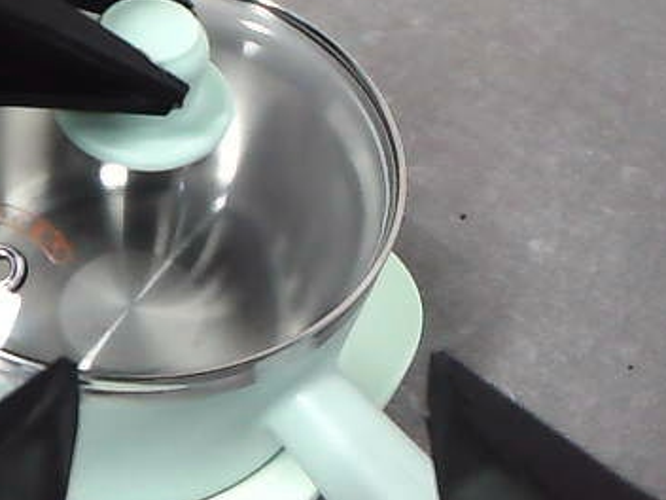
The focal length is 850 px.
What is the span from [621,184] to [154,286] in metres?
0.31

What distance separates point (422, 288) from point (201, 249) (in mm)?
167

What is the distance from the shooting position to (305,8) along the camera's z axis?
527 mm

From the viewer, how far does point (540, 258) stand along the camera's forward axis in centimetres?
44.4

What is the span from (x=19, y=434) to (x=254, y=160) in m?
0.18

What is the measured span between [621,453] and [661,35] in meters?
0.31

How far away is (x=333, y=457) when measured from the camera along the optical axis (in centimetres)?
23.2

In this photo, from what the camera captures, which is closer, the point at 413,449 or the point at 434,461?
the point at 434,461

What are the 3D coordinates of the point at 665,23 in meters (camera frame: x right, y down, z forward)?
(0.222, -0.153, 0.588)

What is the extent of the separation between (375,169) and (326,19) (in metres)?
0.29

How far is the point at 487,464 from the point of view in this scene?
0.10m

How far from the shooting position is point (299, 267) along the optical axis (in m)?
0.26

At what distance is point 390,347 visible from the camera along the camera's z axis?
332 mm

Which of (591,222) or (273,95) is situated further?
(591,222)

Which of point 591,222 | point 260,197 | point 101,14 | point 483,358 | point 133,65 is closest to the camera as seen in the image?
point 133,65

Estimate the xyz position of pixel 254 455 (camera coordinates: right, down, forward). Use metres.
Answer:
(-0.025, 0.064, 0.271)

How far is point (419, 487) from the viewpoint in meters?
0.23

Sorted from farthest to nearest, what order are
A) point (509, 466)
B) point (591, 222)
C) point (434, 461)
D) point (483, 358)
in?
1. point (591, 222)
2. point (483, 358)
3. point (434, 461)
4. point (509, 466)

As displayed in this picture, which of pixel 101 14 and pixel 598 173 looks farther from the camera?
pixel 598 173

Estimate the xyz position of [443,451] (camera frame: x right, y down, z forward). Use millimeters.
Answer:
(14, 26, 115)

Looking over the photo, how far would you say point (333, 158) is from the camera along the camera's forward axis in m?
0.27

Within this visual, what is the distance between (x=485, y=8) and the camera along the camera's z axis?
0.56m

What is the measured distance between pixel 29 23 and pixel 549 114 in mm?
397
